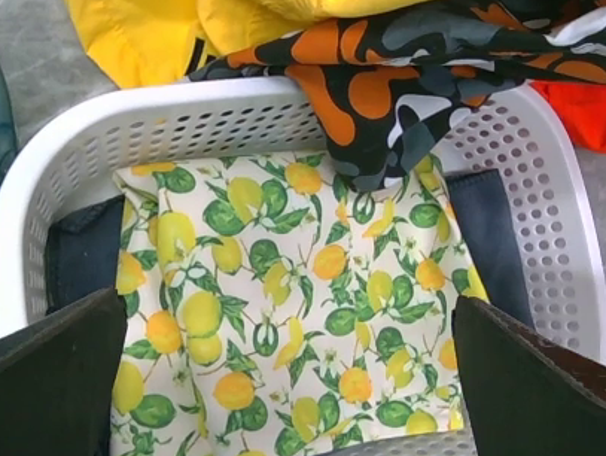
<question>Let me know whether the white perforated basket at pixel (210, 122) is farther from the camera than 0.4 m.
A) Yes B) No</question>
<answer>B</answer>
<question>is pixel (554, 209) nearer to camera compared to pixel (94, 361)
A) Yes B) No</question>
<answer>B</answer>
<question>Give me the range from the camera to pixel (329, 325).
A) 0.354 m B) 1.199 m C) 0.532 m D) 0.798 m</question>
<answer>A</answer>
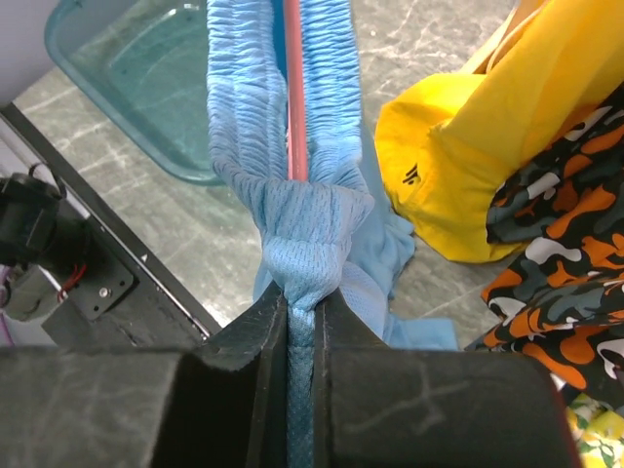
<question>Let me know whether pixel (164, 256) is farther from the camera than 0.8 m.
A) No B) Yes</question>
<answer>A</answer>
<question>is the shorts at pixel (302, 219) nearer to camera compared to pixel (122, 252)
A) No B) Yes</question>
<answer>B</answer>
<question>Give me the range from the camera to pixel (282, 448).
A) 0.044 m B) 0.085 m</question>
<answer>B</answer>
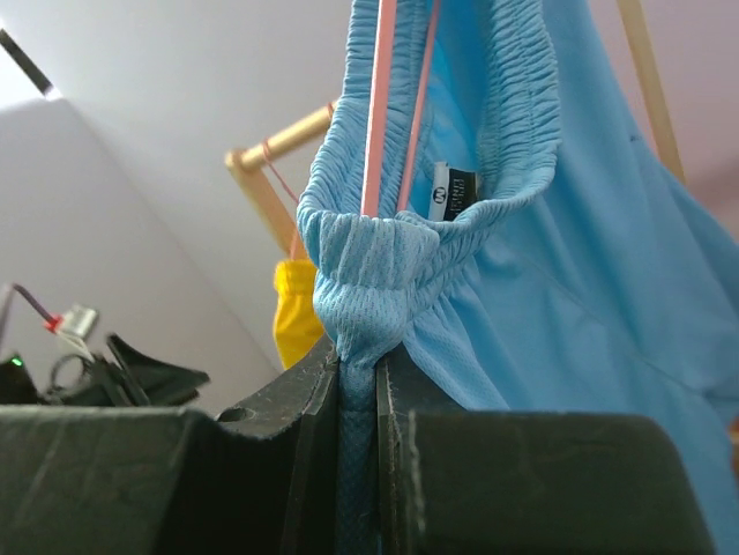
<question>Let me know whether pixel (611, 504) is farther from the camera than 0.04 m.
A) Yes B) No</question>
<answer>B</answer>
<question>is pixel (117, 189) nearer to camera compared to pixel (345, 334)
A) No B) Yes</question>
<answer>A</answer>
<question>Give me the range from the camera to pixel (75, 134).
A) 1.025 m B) 2.012 m</question>
<answer>A</answer>
